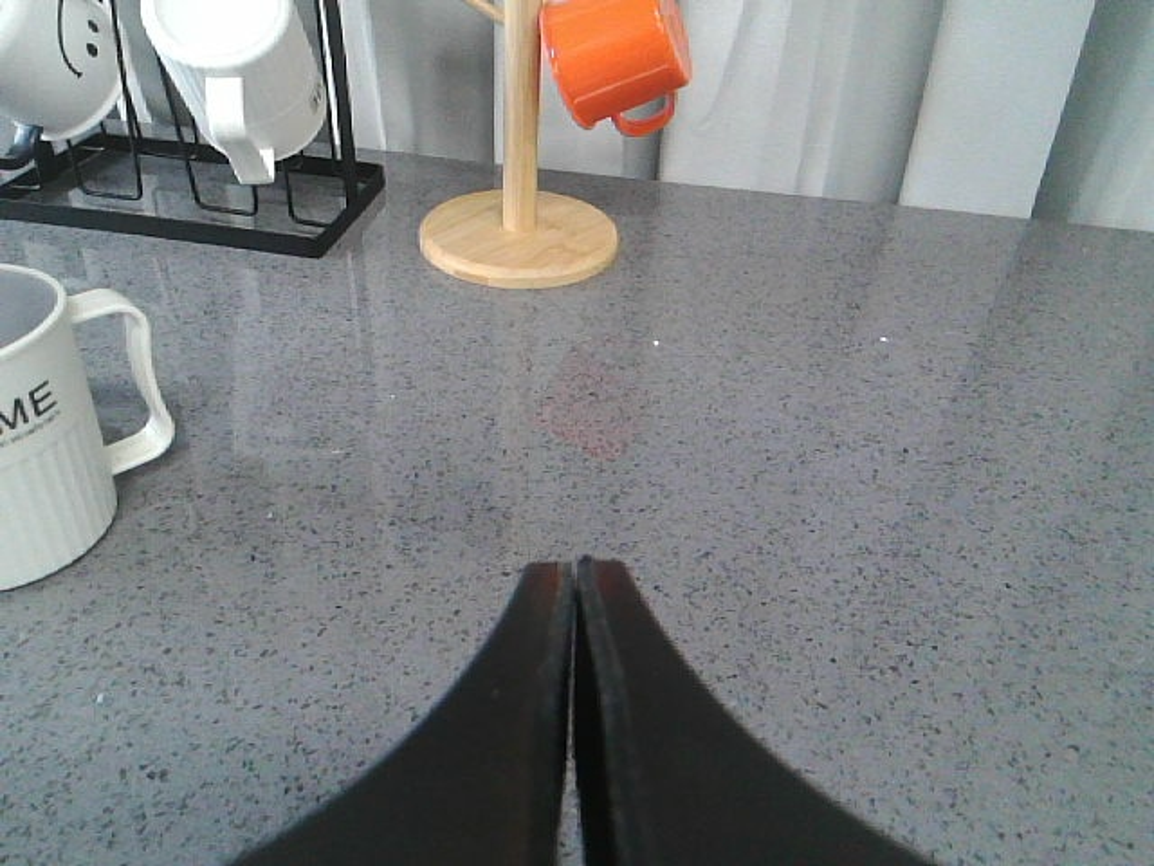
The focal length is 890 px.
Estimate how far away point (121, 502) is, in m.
0.371
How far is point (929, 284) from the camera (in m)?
0.572
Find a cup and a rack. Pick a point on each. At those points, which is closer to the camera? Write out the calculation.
Cup: pixel (619, 53), depth ~ 49.4 cm
Rack: pixel (127, 179), depth ~ 62.8 cm
Depths: 49.4 < 62.8
Closer: cup
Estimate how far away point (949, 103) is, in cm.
63.0
